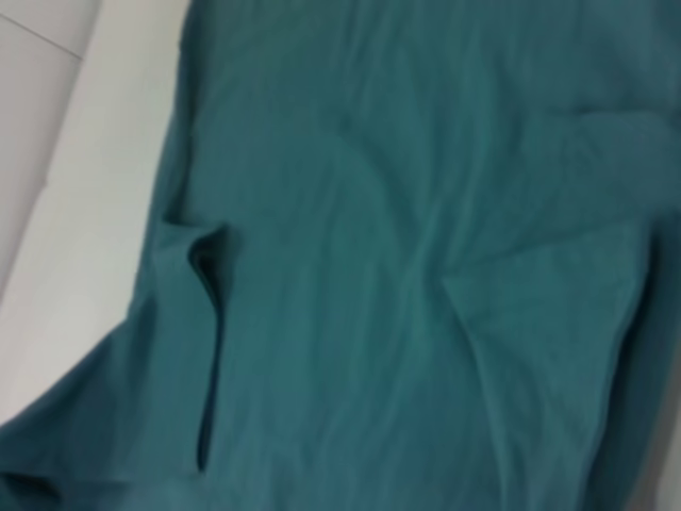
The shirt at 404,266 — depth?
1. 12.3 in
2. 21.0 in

1

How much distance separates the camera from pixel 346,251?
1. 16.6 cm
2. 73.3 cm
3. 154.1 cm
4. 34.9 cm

4

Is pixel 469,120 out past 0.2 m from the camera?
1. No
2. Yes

2

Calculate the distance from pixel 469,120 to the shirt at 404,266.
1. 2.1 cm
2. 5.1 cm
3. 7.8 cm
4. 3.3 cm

3

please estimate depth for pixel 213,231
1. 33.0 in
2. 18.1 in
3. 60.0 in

2

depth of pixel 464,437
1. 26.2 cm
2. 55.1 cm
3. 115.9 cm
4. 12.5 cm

1

